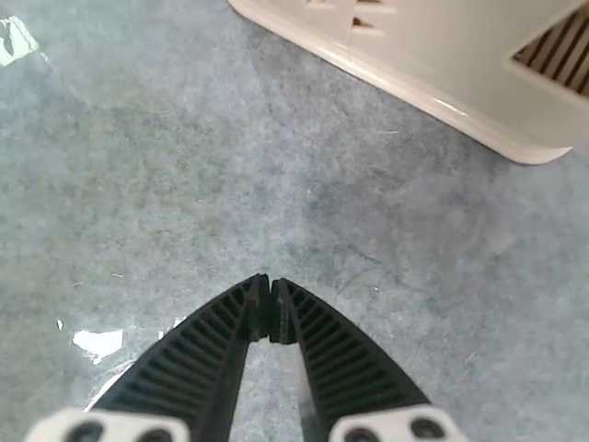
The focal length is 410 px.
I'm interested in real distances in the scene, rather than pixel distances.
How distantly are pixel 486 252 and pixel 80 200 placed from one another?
0.156m

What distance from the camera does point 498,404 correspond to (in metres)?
0.159

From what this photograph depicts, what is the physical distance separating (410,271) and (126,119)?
0.123 metres

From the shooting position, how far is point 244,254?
6.30 inches

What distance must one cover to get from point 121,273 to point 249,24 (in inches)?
4.19

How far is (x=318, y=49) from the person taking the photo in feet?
0.442

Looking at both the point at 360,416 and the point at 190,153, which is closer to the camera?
the point at 360,416

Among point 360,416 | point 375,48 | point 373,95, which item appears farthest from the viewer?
point 373,95

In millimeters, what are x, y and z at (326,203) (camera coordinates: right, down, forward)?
(9, -7, 158)

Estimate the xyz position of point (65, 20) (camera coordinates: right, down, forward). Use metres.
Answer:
(-0.090, -0.076, 0.157)

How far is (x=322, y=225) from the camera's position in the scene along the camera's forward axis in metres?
0.158

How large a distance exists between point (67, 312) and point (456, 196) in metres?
0.157

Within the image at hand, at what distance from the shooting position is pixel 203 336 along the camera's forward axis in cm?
10.2

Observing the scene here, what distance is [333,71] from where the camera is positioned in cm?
15.3

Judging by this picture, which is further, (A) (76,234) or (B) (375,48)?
(A) (76,234)

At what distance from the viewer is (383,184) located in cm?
15.6

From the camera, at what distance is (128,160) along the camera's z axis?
0.524 feet

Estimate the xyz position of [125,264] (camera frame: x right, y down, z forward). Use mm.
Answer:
(-69, 17, 162)

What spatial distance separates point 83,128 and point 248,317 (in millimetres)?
103

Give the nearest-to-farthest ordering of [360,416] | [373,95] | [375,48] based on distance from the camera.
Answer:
1. [360,416]
2. [375,48]
3. [373,95]

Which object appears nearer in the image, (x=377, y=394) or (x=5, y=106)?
(x=377, y=394)

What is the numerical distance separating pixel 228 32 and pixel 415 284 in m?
0.118

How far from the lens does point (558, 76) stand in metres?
0.091
